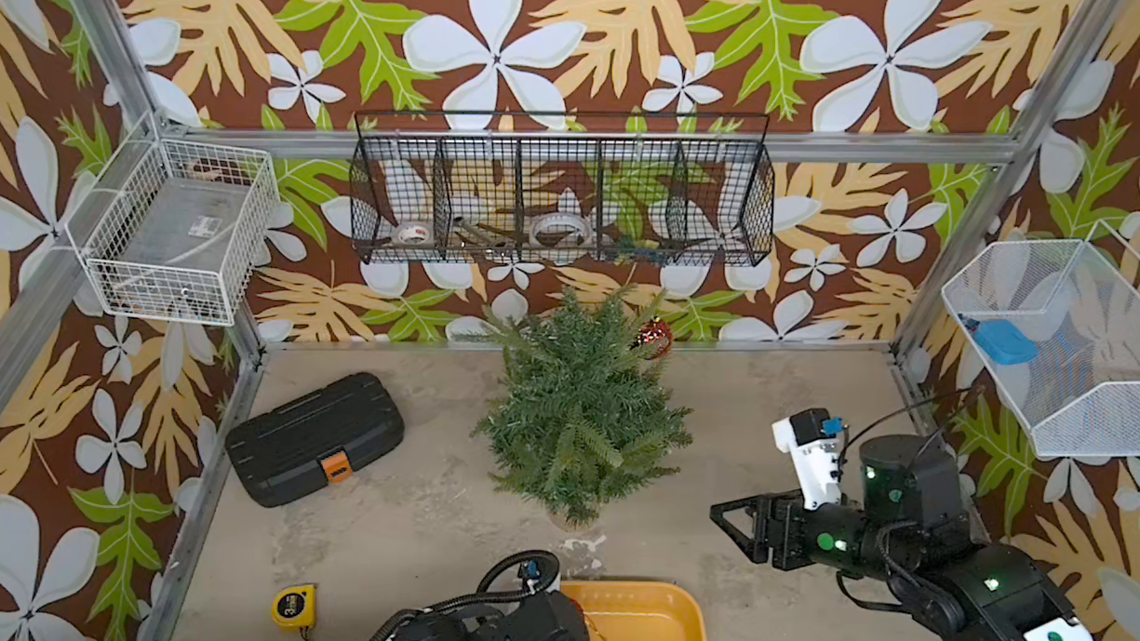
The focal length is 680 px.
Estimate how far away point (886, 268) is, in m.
1.142
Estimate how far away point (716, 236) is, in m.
1.106
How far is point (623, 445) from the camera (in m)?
0.817
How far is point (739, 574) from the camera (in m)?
0.957
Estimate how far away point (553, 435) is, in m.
0.770
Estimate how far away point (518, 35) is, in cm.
85.5
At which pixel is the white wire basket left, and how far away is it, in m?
(170, 232), 0.872 m
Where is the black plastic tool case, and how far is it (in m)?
(296, 447), 1.024 m
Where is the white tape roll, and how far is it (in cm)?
(561, 228), 100.2 cm
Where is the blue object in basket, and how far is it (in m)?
(1007, 342), 0.870 m
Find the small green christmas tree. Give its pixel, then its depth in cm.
(579, 417), 77.3 cm
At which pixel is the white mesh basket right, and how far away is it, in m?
(1119, 367), 0.795 m
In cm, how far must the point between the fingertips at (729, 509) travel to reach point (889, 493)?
20.0
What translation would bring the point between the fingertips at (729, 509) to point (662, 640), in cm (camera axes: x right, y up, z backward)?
-4.2, -19.4, -16.7
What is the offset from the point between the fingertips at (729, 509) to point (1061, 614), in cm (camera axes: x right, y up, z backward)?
16.6, -4.0, 24.4
